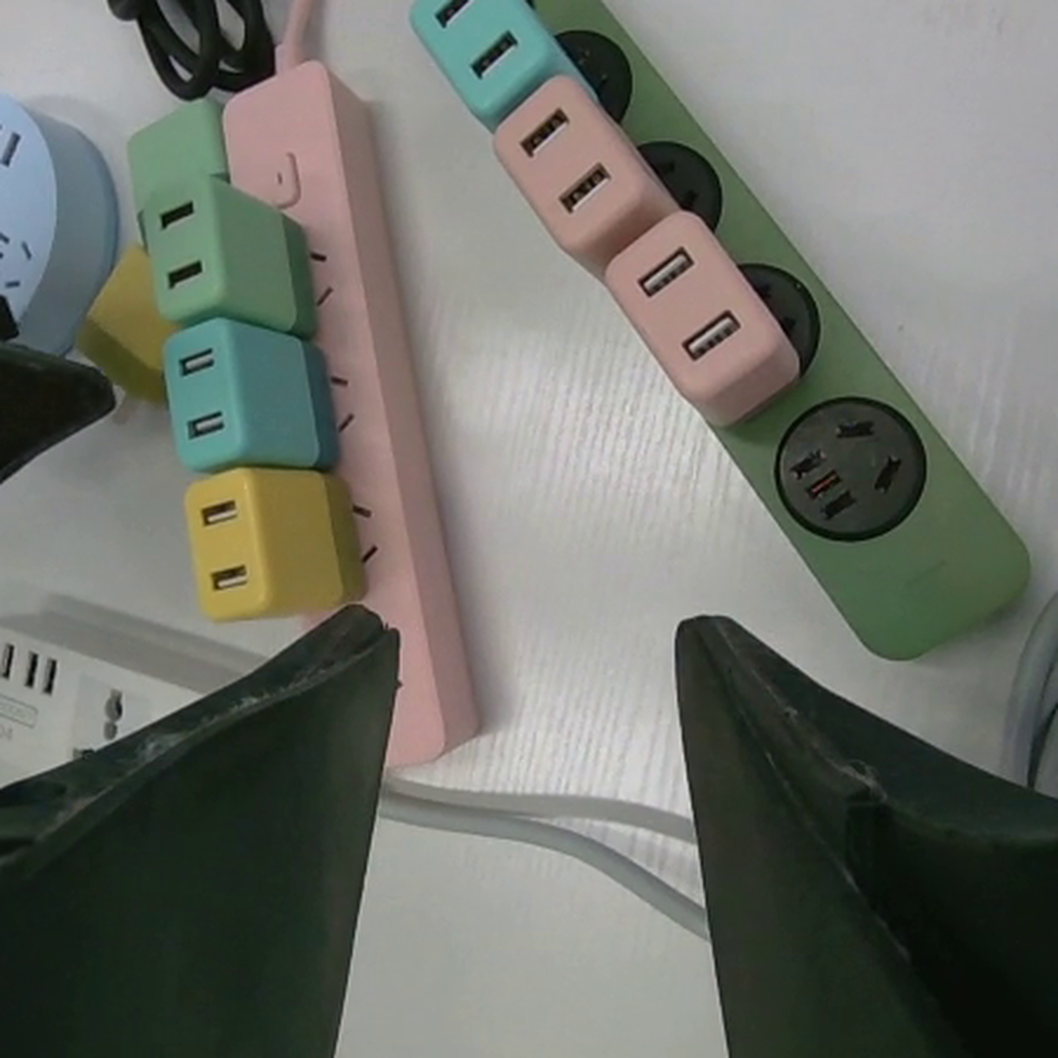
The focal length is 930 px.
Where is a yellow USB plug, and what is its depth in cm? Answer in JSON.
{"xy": [276, 551], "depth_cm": 24.7}
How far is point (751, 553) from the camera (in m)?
0.270
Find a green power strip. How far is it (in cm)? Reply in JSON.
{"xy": [918, 565], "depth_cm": 22.6}
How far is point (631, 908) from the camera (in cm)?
27.8
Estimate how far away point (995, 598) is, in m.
0.220
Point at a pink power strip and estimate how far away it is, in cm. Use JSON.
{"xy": [302, 151], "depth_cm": 29.9}
